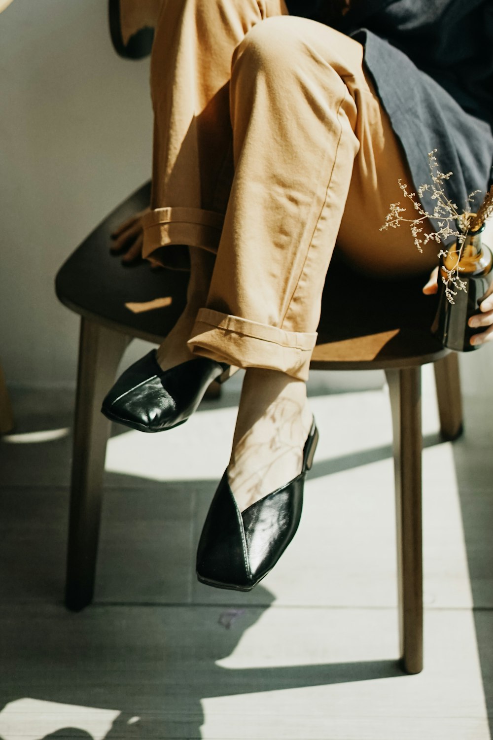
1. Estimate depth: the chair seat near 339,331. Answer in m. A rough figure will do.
Roughly 1.38 m.
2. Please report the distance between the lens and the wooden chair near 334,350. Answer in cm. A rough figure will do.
Roughly 135 cm.
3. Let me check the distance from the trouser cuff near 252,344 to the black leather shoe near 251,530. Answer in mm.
Roughly 204 mm.
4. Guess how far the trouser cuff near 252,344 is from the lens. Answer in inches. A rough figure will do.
Roughly 49 in.
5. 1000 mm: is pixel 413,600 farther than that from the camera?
Yes.
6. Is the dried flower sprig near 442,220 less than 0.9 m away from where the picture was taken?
No.
